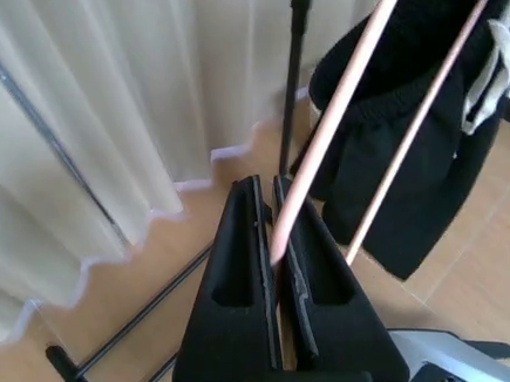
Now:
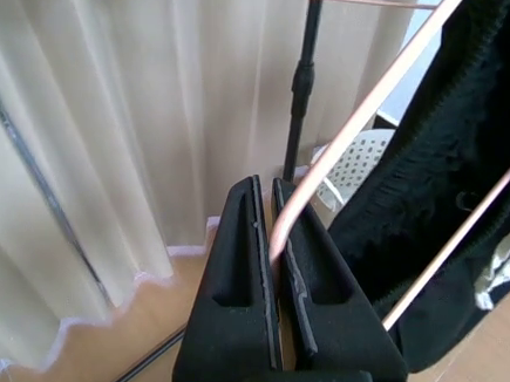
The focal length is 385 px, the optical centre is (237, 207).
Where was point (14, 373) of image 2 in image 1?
[46, 311]
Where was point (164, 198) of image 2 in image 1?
[166, 133]
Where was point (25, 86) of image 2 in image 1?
[8, 24]
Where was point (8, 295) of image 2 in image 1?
[28, 242]
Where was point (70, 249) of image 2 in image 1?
[80, 192]
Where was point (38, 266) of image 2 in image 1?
[51, 212]
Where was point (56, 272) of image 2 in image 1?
[70, 216]
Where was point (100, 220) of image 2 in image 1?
[105, 161]
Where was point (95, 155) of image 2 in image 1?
[91, 94]
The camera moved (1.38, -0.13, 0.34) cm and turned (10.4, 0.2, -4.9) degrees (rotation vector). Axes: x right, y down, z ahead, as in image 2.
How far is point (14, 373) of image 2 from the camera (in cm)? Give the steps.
Match in image 1: (46, 311)
Lens distortion: small
Without the rotation = (46, 311) rotated by (-10.4, -0.2, 4.9) degrees = (20, 372)
Shift in x = 20 − 14 = 6 px, too small to triangulate
Depth by eye ≈ 106.4 cm
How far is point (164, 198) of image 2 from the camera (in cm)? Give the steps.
Match in image 1: (166, 133)
Lens distortion: small
Without the rotation = (166, 133) rotated by (-10.4, -0.2, 4.9) degrees = (169, 198)
Shift in x = 169 − 164 = 5 px, too small to triangulate
Depth by eye ≈ 102.5 cm
